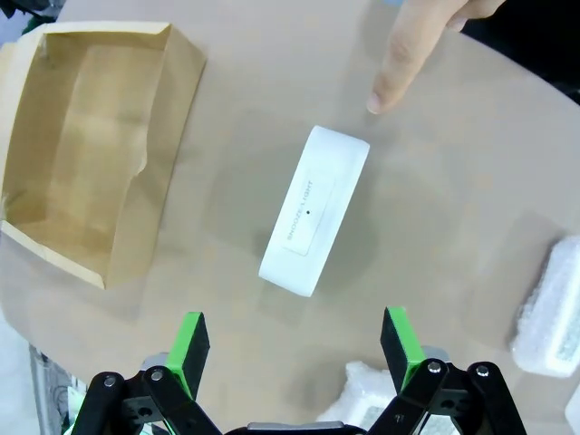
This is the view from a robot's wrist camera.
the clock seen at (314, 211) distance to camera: 9.8 inches.
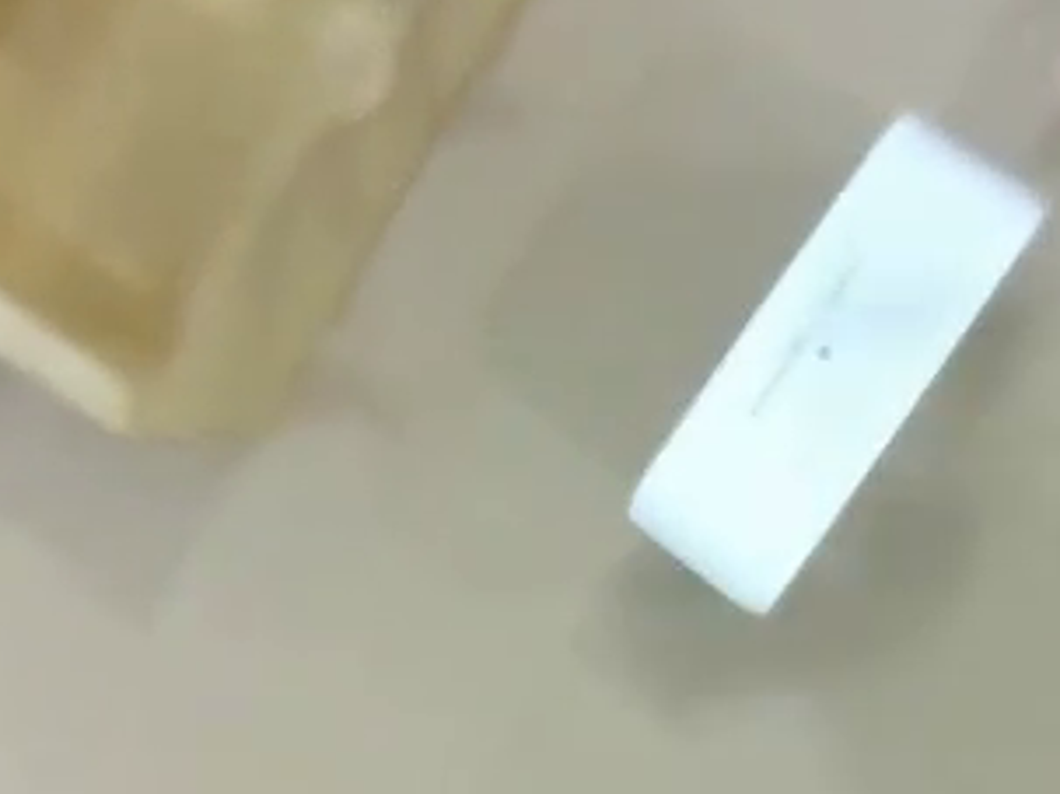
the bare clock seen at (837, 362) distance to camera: 12.7 inches.
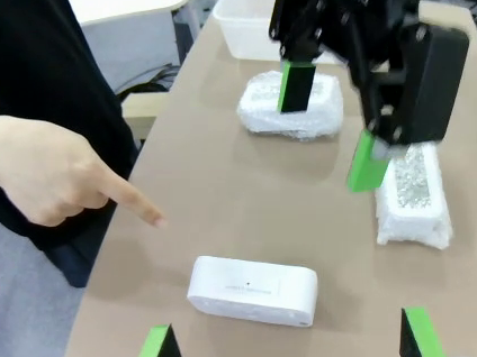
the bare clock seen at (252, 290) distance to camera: 16.1 inches.
